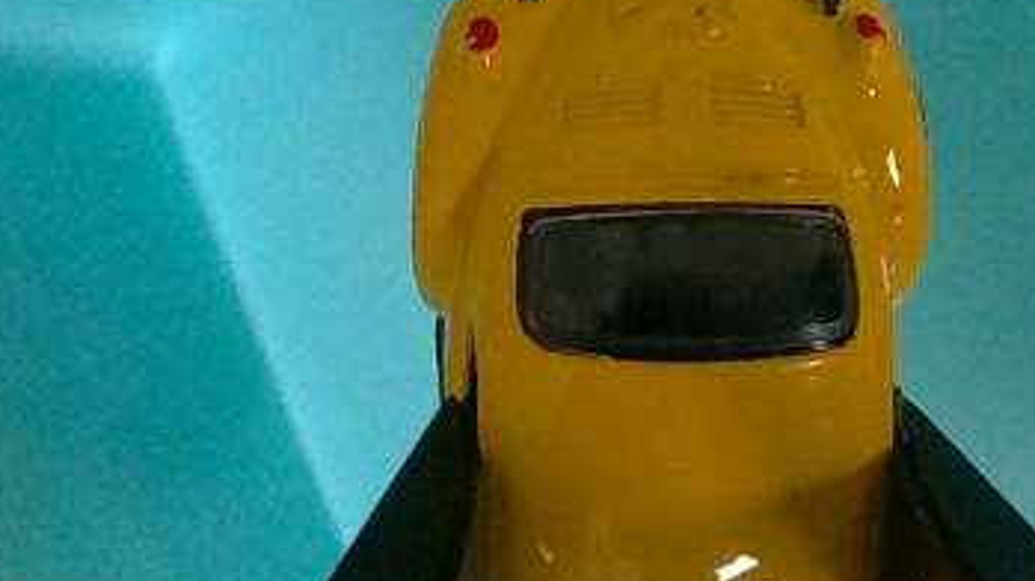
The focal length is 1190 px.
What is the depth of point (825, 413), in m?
0.086
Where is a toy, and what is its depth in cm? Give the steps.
Location: (674, 416)
Edges: (447, 372), (895, 376)
Apparent span = √((895 - 447)² + (376 - 372)²) = 448 px
Real span ≈ 3.4 cm
Distance from the camera = focal length × real span / apparent span = 1190 × 3.4 / 448 = 9.0 cm
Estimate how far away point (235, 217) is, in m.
0.292
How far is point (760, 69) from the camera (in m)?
0.091
